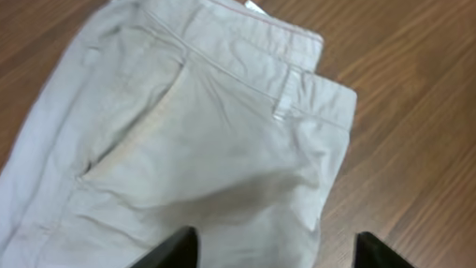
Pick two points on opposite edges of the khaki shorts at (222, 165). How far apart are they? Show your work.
Real size ≈ 28.9 cm
Endpoints: (25, 122), (329, 189)
Apparent size = √((329 - 25)² + (189 - 122)²) = 311 px
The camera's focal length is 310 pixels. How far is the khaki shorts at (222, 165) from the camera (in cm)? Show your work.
Depth = focal length × real size / apparent size = 310 × 28.9 / 311 = 28.8 cm
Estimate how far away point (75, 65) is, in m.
0.27
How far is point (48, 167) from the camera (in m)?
0.27
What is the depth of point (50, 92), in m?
0.27
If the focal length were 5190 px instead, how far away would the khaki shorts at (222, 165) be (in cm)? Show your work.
Depth = focal length × real size / apparent size = 5190 × 28.9 / 311 = 482.3 cm
